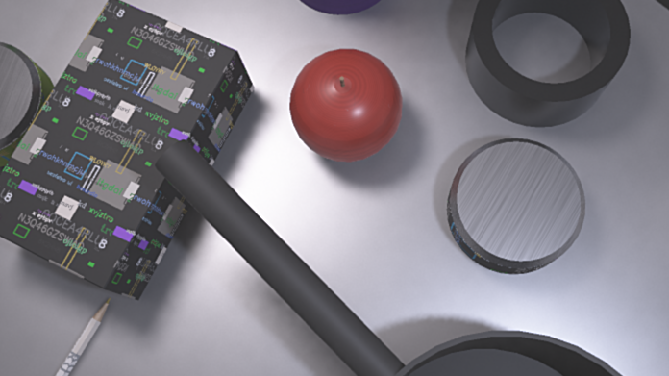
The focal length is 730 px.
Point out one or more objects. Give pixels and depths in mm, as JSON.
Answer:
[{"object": "box", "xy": [111, 147], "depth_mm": 452}, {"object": "pencil", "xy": [69, 363], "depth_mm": 476}]

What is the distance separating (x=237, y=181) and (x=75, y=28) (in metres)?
0.176

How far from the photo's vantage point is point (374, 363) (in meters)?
0.374

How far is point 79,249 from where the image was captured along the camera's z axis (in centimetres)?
43.7

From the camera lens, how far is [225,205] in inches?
14.95

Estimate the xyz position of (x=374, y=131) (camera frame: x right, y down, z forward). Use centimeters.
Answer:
(2.5, -3.5, 45.2)

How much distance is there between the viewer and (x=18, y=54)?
19.90 inches

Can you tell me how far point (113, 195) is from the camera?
0.444 meters

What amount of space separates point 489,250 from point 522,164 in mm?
60

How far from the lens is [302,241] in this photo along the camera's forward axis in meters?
0.492

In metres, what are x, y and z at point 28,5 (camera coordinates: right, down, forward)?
(-0.232, -0.139, 0.554)

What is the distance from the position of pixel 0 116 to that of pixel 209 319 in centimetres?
19.6

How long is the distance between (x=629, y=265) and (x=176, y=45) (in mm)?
327

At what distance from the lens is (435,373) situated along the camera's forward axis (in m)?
0.460

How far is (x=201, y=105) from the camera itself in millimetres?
455
